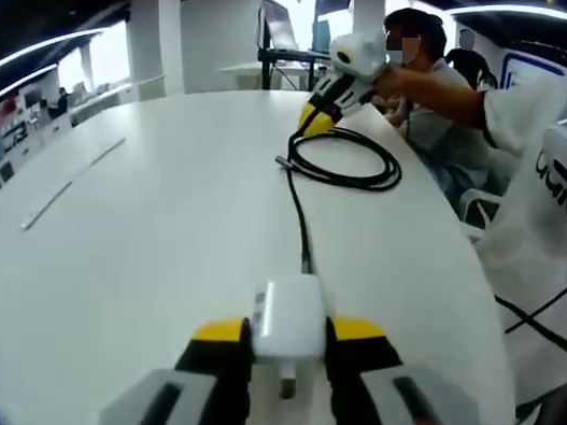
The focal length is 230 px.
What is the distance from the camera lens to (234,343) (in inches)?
3.08

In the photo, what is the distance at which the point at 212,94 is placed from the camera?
0.671 m

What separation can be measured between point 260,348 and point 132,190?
9.98 inches

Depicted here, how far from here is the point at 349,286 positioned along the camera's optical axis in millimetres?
151

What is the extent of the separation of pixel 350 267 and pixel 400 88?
0.311m

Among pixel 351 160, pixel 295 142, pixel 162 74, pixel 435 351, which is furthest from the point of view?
pixel 162 74

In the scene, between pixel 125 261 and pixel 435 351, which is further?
pixel 125 261

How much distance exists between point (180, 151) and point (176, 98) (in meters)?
0.518

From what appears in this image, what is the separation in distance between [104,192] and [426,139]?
0.854m

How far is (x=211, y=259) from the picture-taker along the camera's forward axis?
0.168 m

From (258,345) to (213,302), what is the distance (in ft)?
0.229

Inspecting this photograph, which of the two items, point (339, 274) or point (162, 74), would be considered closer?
point (339, 274)

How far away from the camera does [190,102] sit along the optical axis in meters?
0.585

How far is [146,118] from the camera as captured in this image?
0.496 meters

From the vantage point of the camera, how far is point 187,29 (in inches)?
139.40

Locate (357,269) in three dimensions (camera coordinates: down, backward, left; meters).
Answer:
(0.043, -0.162, -0.056)

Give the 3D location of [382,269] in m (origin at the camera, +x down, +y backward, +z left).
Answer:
(0.044, -0.161, -0.077)

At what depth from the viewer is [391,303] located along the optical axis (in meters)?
0.138

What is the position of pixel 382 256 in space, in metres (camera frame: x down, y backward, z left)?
(0.036, -0.171, -0.081)

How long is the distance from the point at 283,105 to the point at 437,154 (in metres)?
0.564

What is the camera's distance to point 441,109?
1.014 feet

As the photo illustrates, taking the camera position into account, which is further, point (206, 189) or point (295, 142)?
point (295, 142)

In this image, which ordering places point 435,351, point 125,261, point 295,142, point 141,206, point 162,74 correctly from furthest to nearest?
point 162,74, point 295,142, point 141,206, point 125,261, point 435,351
